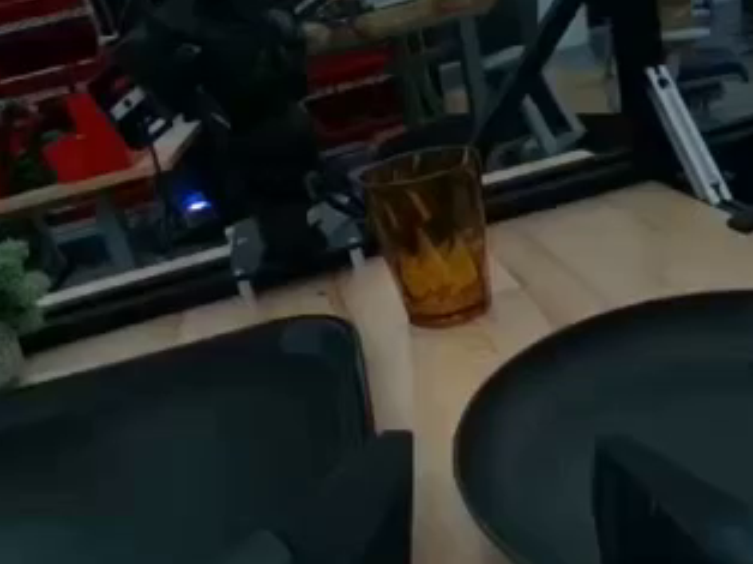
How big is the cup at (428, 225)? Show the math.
True size ≈ 12.2 cm
Opposite edges: (416, 153), (445, 325)
Size in pixels = √((445 − 416)² + (325 − 153)²) = 174 px
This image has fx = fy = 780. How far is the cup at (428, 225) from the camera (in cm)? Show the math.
Depth = focal length × true size / size in pixels = 780 × 12.2 / 174 = 54.7 cm
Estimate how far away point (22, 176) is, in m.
2.154
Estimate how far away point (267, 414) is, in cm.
49.3
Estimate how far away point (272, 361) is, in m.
0.559
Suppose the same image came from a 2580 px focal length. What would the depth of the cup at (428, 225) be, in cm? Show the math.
Depth = focal length × true size / size in pixels = 2580 × 12.2 / 174 = 180.9 cm
